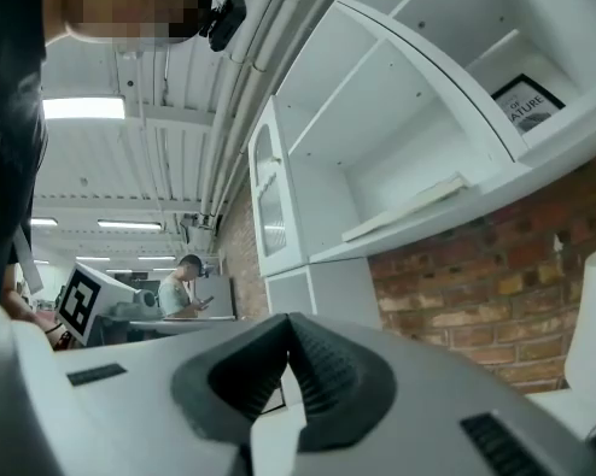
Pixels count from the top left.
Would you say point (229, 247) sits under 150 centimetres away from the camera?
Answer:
No.
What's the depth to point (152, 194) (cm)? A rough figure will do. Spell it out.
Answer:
Two hundred forty-one centimetres.
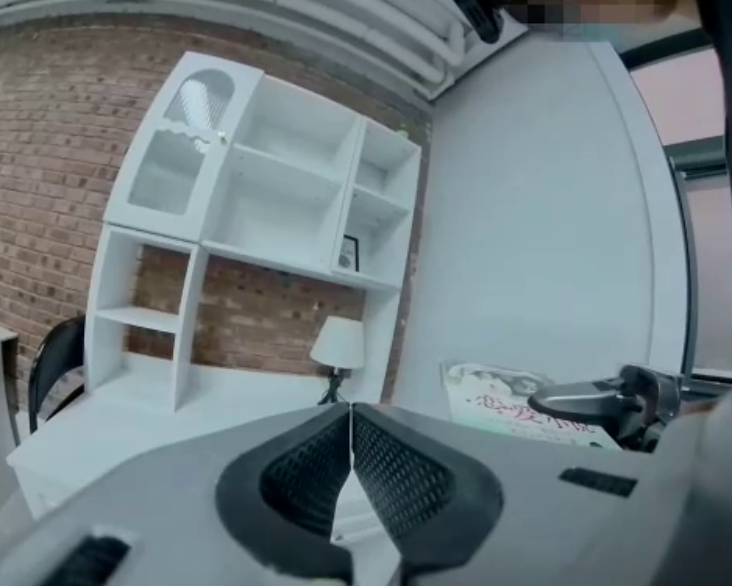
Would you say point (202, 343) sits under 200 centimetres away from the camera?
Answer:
Yes.
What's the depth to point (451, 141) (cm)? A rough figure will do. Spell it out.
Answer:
One hundred twenty-four centimetres.
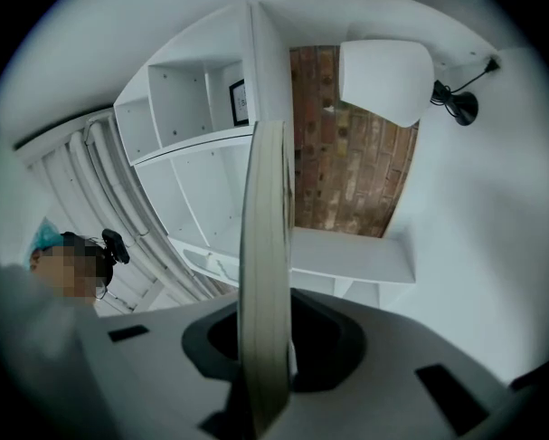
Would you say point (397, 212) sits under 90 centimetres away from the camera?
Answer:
Yes.
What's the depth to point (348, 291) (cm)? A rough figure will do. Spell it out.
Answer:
Fifty-nine centimetres.
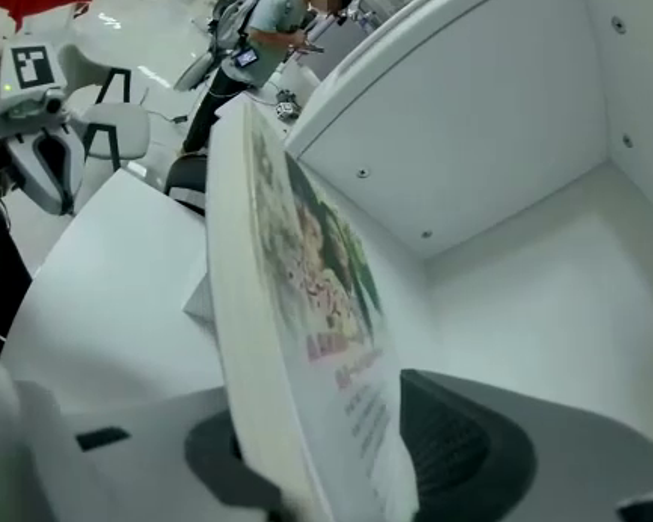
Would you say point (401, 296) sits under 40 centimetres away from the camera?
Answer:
Yes.
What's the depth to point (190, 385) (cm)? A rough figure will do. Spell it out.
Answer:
Forty-seven centimetres.
